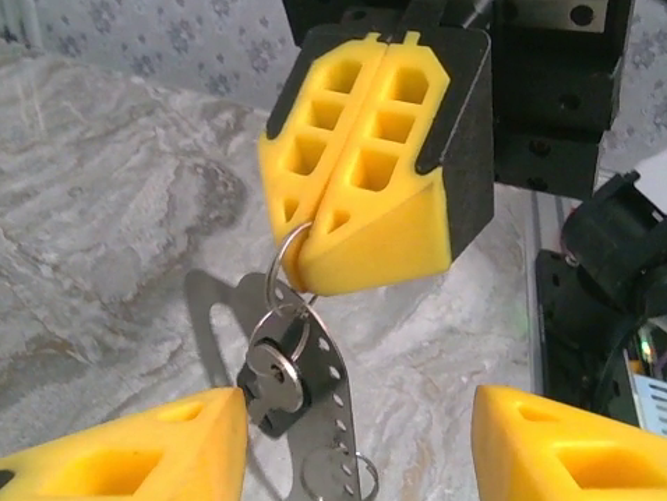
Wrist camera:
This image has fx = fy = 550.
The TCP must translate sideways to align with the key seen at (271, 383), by 2.0 cm left.
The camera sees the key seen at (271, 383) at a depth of 12.7 cm.
